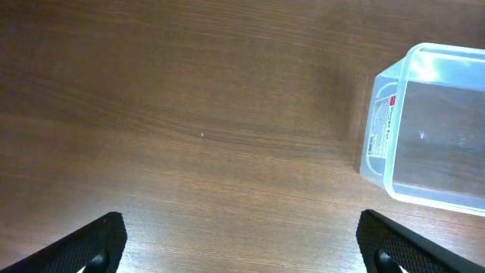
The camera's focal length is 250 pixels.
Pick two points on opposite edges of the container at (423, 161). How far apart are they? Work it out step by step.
Actual size: about 18.4 cm
Opposite edges: (420, 204), (440, 45)
Size in pixels = sqrt((440 - 420)^2 + (204 - 45)^2) = 160 px
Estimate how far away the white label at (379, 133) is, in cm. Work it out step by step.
Actual size: about 7.8 cm
Opposite edges: (376, 157), (385, 98)
Size in pixels = sqrt((385 - 376)^2 + (157 - 98)^2) = 60 px
Distance from the camera = focal length * actual size / size in pixels = 250 * 7.8 / 60 = 32.5 cm
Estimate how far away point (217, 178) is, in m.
0.39
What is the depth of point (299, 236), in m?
0.38
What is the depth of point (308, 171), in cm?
38.4
